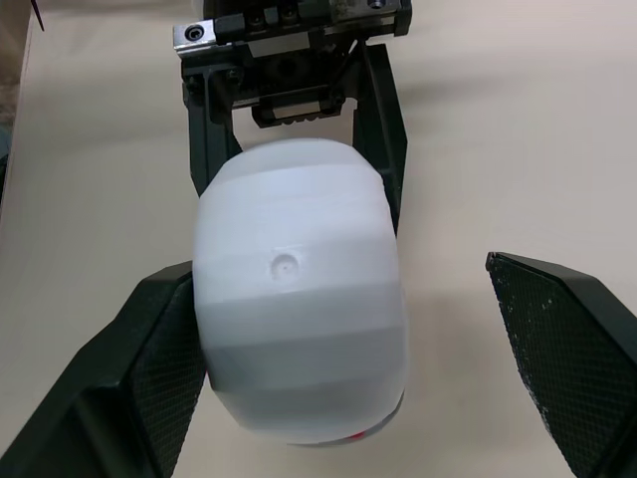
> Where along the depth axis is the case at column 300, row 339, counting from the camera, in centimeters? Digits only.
6.8
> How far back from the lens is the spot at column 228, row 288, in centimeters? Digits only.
7.1
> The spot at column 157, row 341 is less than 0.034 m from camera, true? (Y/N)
N
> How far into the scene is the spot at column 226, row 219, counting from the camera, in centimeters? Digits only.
7.7
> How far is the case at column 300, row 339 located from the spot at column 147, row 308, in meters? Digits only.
0.028
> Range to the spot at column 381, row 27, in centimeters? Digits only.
12.1
